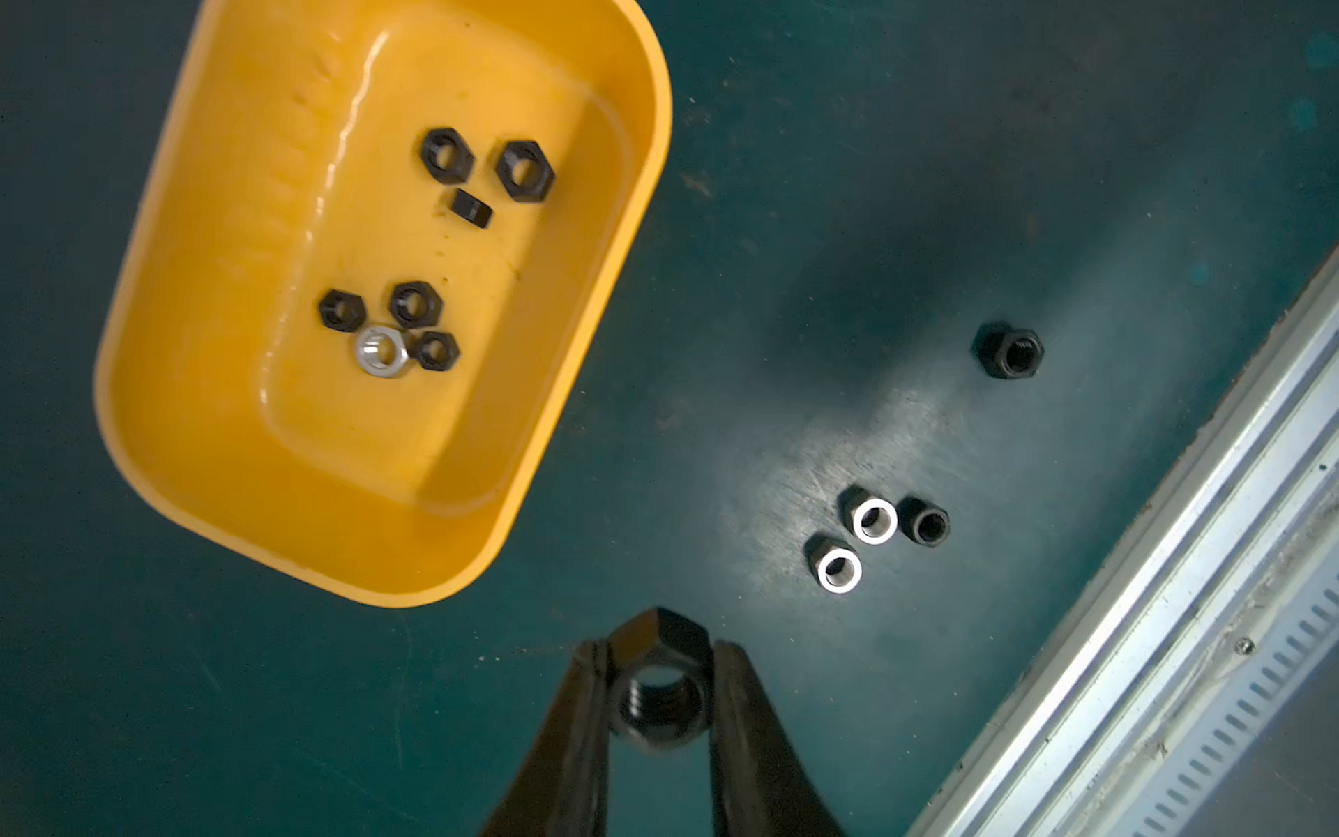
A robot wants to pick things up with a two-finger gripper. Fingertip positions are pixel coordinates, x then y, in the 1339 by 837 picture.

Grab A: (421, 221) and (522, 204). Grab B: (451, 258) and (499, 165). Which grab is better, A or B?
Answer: B

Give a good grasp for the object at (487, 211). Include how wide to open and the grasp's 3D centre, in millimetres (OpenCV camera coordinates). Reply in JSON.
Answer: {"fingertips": [[466, 247], [492, 181]], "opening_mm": 32, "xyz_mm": [-89, -86, 228]}

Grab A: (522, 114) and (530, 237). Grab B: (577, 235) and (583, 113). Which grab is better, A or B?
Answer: A

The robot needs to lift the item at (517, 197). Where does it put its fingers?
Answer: [[530, 127], [531, 225]]

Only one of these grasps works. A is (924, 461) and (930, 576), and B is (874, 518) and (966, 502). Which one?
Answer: A

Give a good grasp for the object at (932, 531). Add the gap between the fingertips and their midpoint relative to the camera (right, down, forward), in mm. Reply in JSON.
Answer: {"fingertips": [[897, 554], [945, 485]], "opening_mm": 44, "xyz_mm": [144, 60, 260]}

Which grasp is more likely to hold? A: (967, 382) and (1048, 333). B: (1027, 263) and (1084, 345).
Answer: A

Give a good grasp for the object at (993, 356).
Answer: [[999, 398], [1013, 308]]

